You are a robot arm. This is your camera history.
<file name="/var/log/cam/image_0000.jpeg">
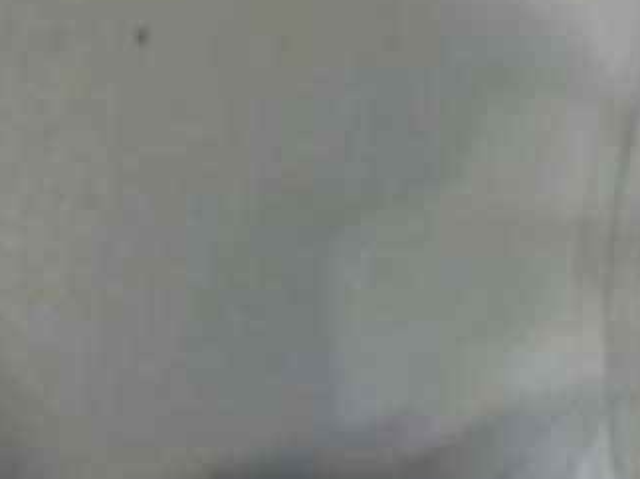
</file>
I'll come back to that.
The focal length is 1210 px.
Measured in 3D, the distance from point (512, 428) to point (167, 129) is 7cm.
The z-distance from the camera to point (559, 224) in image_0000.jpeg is 15cm.
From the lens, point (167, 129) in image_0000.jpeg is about 9cm away.
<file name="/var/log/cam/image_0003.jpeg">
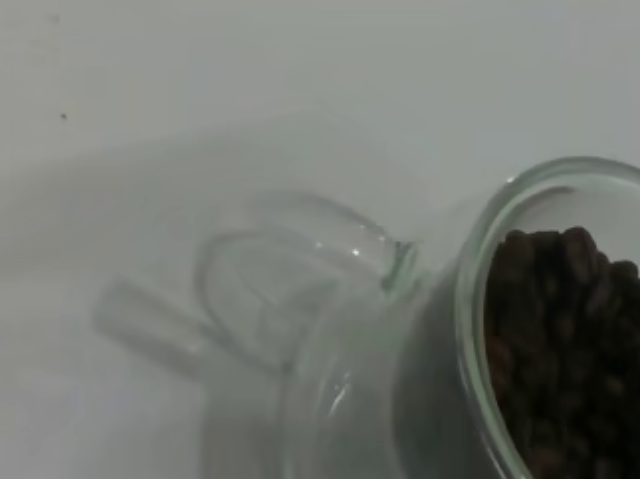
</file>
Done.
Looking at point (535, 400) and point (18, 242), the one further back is point (18, 242).
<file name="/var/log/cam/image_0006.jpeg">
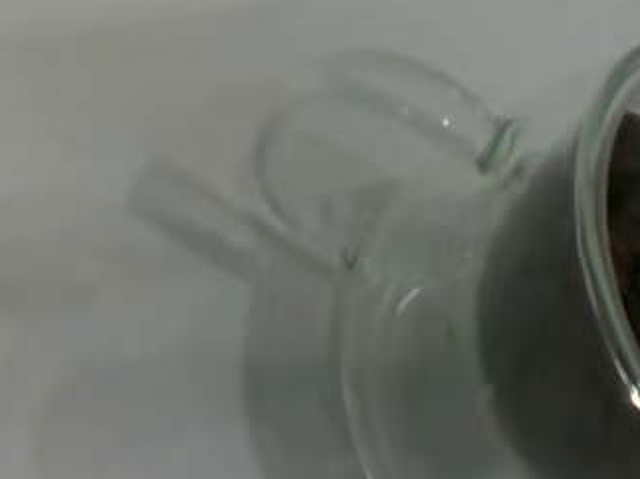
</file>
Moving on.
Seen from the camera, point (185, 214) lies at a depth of 24cm.
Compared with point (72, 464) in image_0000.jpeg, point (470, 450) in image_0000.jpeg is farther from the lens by 5cm.
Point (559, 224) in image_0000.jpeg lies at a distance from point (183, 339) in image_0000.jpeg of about 7cm.
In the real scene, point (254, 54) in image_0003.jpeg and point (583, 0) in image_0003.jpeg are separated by 14cm, point to point.
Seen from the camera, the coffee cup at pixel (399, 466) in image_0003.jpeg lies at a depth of 24cm.
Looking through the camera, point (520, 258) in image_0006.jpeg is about 19cm away.
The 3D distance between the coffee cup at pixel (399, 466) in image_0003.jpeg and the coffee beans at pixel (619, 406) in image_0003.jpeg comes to 5cm.
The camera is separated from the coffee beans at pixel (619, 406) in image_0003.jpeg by 22cm.
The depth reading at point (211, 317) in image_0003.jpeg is 28cm.
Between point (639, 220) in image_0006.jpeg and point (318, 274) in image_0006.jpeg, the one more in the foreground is point (639, 220) in image_0006.jpeg.
